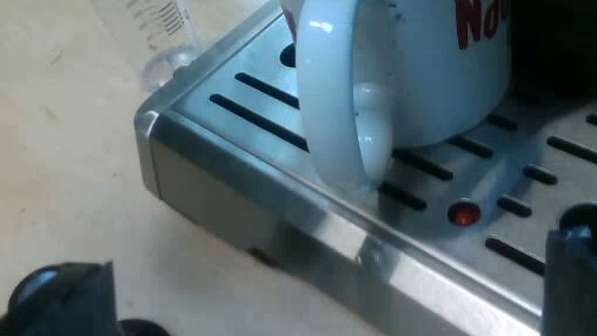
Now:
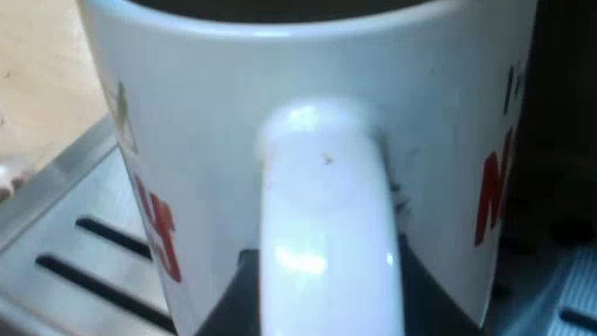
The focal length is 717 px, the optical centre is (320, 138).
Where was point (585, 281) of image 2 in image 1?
[570, 121]
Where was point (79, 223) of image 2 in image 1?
[236, 77]
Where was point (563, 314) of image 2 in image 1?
[549, 140]
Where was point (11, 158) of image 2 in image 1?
[191, 48]
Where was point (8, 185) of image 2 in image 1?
[189, 65]
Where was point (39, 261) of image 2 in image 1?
[211, 98]
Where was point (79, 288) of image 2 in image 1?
[234, 115]
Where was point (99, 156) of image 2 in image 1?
[250, 37]
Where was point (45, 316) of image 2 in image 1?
[213, 130]
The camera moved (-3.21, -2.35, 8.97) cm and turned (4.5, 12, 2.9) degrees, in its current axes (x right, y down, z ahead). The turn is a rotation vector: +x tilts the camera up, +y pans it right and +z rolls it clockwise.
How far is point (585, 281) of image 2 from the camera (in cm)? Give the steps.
In image 1: (570, 121)
Lens distortion: small
Without the rotation = (570, 121) rotated by (-4.5, -12, -2.9) degrees = (411, 169)
Shift in x = 411 - 585 = -174 px
Pixels from centre = 411 - 320 = 91 px
Depth = (focal length * move right - pixels from centre * move ahead) / shift = (717 * (-3.21) - 91 * 8.97) / (-174) = (-2301.57 - 816.27) / (-174) = -3117.84 / (-174) = 17.9 cm
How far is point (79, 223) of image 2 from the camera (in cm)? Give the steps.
In image 1: (236, 77)
Lens distortion: small
Without the rotation = (236, 77) rotated by (-4.5, -12, -2.9) degrees = (76, 141)
Shift in y = 141 - 223 = -82 px
Pixels from centre = 141 - 138 = 3 px
Depth = (focal length * move down - pixels from centre * move ahead) / shift = (717 * (-2.35) - 3 * 8.97) / (-82) = (-1684.95 - 26.91) / (-82) = -1711.86 / (-82) = 20.9 cm
